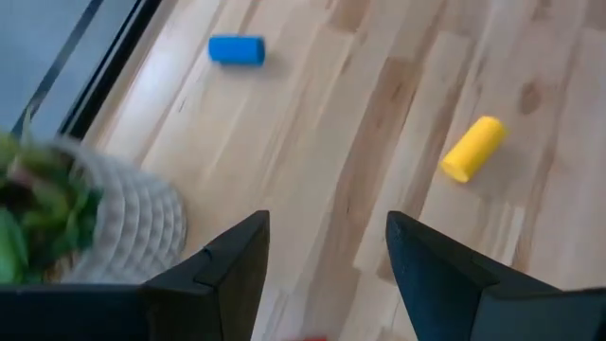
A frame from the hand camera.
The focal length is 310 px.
sensor-to-blue cylinder at (239, 50) distance: 351 millimetres
gap fingertips the yellow cylinder at (476, 146): 229 millimetres
the blue cylinder at (239, 50) lateral displacement from the gripper axis: left 87 millimetres
EE vertical move in image to aim at the blue cylinder at (239, 50): up
